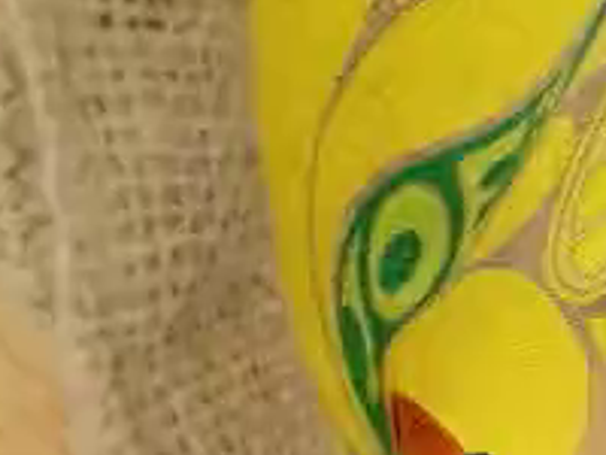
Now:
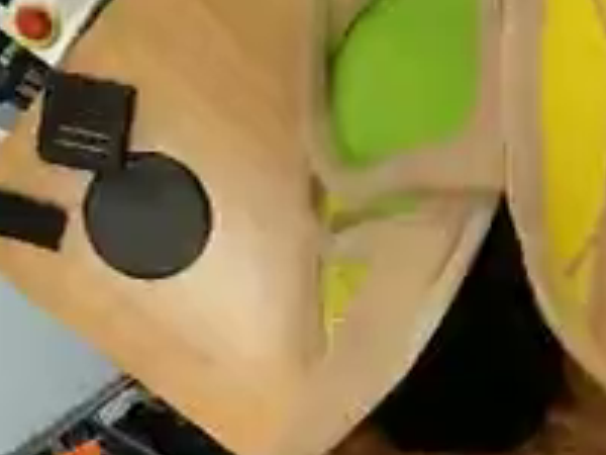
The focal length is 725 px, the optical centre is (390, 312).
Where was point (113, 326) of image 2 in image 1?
out of view
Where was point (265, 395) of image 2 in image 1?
out of view
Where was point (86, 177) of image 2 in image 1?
out of view
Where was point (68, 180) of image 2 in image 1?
out of view
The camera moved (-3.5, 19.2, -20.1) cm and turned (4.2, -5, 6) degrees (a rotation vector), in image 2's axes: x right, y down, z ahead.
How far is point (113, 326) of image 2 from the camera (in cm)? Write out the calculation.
In image 1: out of view, so can't triangulate
Estimated depth ≈ 55.1 cm
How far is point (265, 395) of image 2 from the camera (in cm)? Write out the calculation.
In image 1: out of view, so can't triangulate
Estimated depth ≈ 56.4 cm
